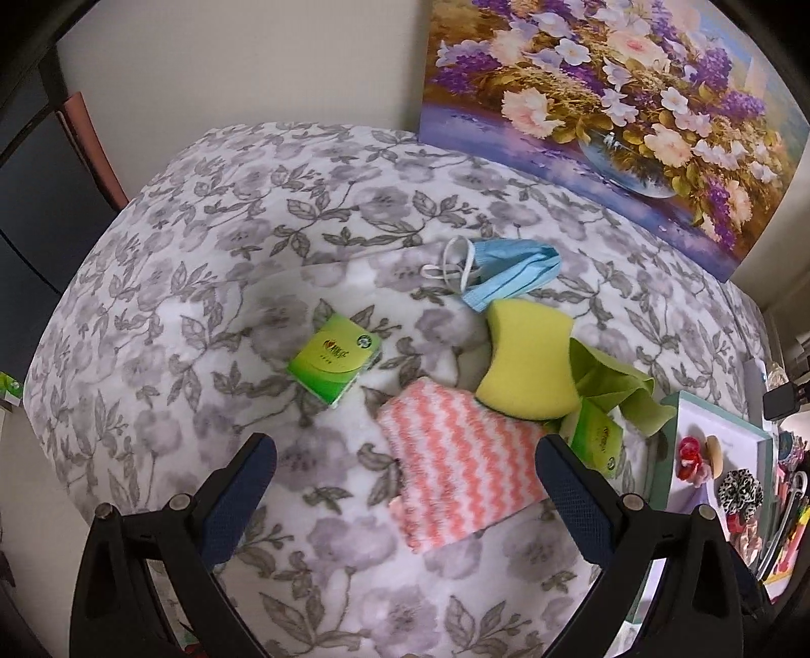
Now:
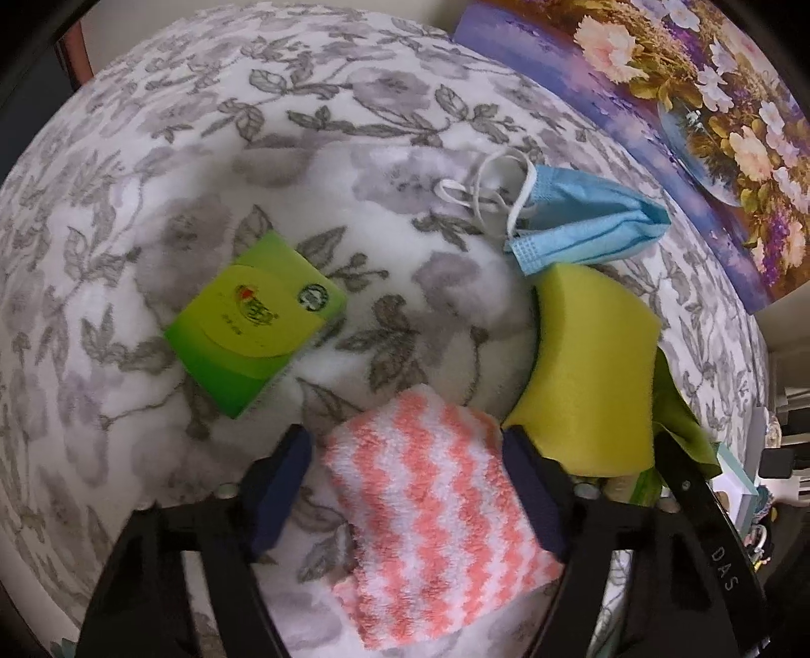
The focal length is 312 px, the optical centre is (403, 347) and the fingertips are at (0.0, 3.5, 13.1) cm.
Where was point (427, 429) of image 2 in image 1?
[427, 395]
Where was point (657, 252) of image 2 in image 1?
[591, 266]
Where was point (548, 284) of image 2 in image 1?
[491, 314]
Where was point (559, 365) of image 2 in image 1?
[499, 361]
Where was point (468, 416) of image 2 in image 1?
[450, 390]
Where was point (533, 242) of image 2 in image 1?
[475, 292]
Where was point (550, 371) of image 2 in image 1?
[494, 365]
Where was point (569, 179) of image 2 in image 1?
[493, 247]
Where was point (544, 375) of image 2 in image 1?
[492, 368]
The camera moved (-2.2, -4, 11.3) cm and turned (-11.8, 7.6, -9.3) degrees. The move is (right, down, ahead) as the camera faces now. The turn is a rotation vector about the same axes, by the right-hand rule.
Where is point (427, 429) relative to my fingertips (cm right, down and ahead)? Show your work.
Match in image 1: (427, 395)
Lens distortion: small
Without the rotation = (427, 395) rotated by (11.8, -7.6, 9.3) degrees = (383, 330)
Parallax in y = 330 − 429 = -99 px
Pixels from centre = 330 − 347 = -17 px
Depth = (focal length × move down − pixels from centre × move ahead) / parallax = (312 × (-4) − (-17) × 11.3) / (-99) = (-1248 − (-192.1)) / (-99) = -1055.9 / (-99) = 10.7 cm
Right of the camera = (x − centre x) × depth / focal length = (427 − 403) × 10.7 / 312 = 0.8 cm
Down from the camera = (y − centre y) × depth / focal length = (429 − 347) × 10.7 / 312 = 2.8 cm
Offset = (right, down, depth) − fingertips = (0.8, 2.8, 10.7) − (0.0, 3.5, 13.1) = (0.8, -0.7, -2.4) cm
Between the fingers? maybe
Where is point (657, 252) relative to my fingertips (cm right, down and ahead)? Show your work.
Match in image 1: (591, 266)
Lens distortion: too large to triangulate
Estimated depth ≈ 18.3 cm
Right of the camera ≈ 20.9 cm
Down from the camera ≈ -7.8 cm
Offset = (right, down, depth) − fingertips = (20.9, -7.8, 18.3) − (0.0, 3.5, 13.1) = (20.9, -11.3, 5.2) cm
Between the fingers? no
